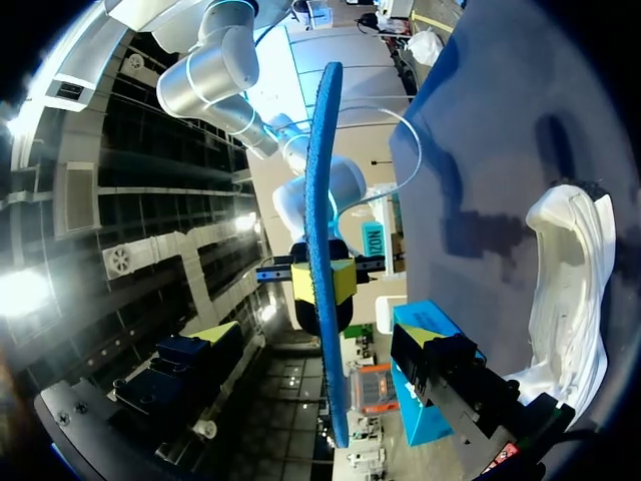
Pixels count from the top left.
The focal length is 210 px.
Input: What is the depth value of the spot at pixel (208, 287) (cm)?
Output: Estimated at 516 centimeters.
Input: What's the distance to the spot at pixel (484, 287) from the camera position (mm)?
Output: That's 318 millimeters.
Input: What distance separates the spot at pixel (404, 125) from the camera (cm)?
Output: It's 61 centimeters away.
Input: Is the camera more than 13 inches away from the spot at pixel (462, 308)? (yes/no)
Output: yes
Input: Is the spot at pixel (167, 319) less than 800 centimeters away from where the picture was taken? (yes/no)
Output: yes
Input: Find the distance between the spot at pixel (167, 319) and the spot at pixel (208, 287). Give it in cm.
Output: About 159 centimeters.
